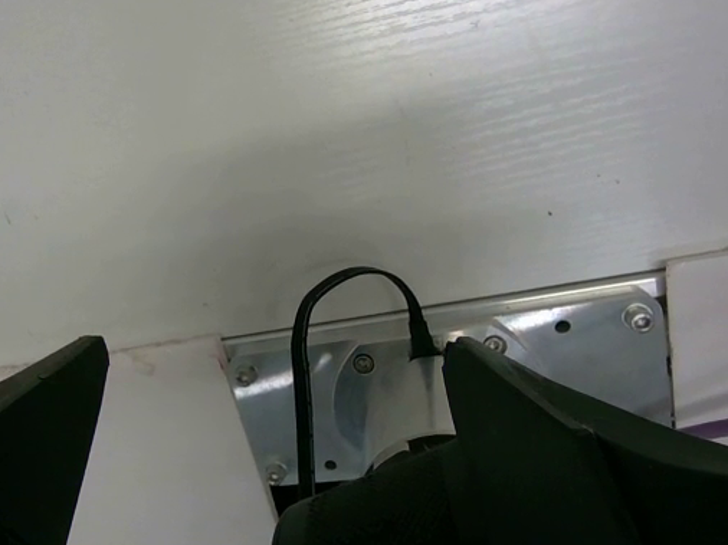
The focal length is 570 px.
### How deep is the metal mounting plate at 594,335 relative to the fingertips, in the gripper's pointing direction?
0.044 metres

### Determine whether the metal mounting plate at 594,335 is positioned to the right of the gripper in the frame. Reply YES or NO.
YES

